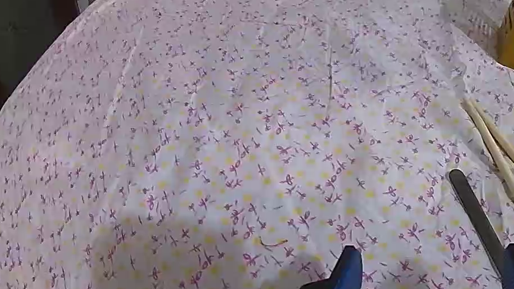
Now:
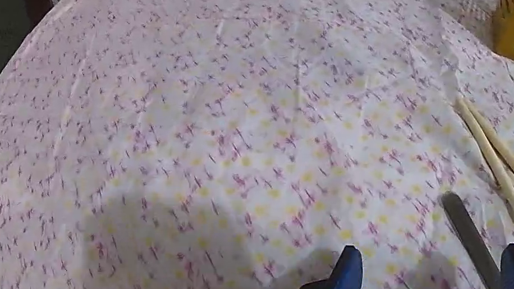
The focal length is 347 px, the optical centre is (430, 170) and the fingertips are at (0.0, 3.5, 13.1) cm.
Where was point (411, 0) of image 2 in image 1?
[426, 16]
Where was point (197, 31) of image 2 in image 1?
[240, 32]
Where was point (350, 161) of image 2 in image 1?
[375, 140]
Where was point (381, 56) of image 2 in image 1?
[400, 62]
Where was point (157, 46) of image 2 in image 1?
[204, 41]
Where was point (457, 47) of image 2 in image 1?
[465, 57]
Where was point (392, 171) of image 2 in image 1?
[408, 151]
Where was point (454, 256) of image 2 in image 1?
[457, 217]
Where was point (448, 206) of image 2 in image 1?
[454, 180]
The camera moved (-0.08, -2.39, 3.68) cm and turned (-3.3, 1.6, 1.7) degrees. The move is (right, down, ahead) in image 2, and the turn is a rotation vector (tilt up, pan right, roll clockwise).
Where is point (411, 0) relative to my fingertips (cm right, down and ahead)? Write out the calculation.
Match in image 1: (426, 16)
Lens distortion: too large to triangulate
Depth by eye ≈ 27.9 cm
Right of the camera ≈ -1.6 cm
Down from the camera ≈ -14.9 cm
From the fingertips = (right, down, depth) − fingertips = (-1.6, -14.9, 27.9) − (0.0, 3.5, 13.1) = (-1.6, -18.4, 14.8) cm
Would closing now pinch that exact spot? no
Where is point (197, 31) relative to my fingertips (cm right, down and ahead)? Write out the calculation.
Match in image 1: (240, 32)
Lens distortion: too large to triangulate
Depth by eye ≈ 19.2 cm
Right of the camera ≈ -16.6 cm
Down from the camera ≈ -9.9 cm
From the fingertips = (right, down, depth) − fingertips = (-16.6, -9.9, 19.2) − (0.0, 3.5, 13.1) = (-16.6, -13.4, 6.1) cm
Would closing now pinch that exact spot? no
